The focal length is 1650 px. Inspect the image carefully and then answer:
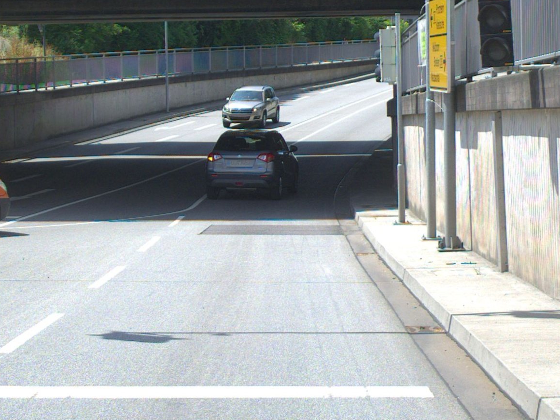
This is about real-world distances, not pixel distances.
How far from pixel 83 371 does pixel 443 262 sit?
29.1ft

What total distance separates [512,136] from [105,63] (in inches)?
2096

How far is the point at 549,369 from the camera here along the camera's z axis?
34.2 feet

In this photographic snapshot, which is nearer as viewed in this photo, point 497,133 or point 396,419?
point 396,419

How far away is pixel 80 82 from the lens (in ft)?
221

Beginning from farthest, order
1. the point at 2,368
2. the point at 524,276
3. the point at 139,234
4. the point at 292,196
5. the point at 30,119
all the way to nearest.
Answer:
the point at 30,119
the point at 292,196
the point at 139,234
the point at 524,276
the point at 2,368

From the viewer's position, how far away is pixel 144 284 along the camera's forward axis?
723 inches

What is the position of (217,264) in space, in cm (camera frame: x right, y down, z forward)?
(-82, 70, 2148)

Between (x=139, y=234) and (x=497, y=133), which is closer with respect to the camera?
(x=497, y=133)

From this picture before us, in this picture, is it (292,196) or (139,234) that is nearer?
(139,234)

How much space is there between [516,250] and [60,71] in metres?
47.7

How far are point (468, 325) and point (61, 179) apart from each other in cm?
3114

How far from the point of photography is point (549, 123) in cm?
1568

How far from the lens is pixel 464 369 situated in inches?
456

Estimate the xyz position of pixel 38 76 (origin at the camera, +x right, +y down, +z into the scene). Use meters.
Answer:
(-8.95, -4.91, 61.30)

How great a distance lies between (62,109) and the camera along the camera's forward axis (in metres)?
64.1

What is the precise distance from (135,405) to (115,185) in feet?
107

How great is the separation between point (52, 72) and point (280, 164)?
2753 centimetres

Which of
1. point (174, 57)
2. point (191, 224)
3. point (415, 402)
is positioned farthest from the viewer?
point (174, 57)

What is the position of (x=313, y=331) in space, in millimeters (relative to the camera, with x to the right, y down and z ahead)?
(284, 1018, 13975)

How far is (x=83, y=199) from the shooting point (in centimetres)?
3664

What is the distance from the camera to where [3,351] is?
1254 centimetres

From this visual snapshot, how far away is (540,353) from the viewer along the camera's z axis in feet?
36.6
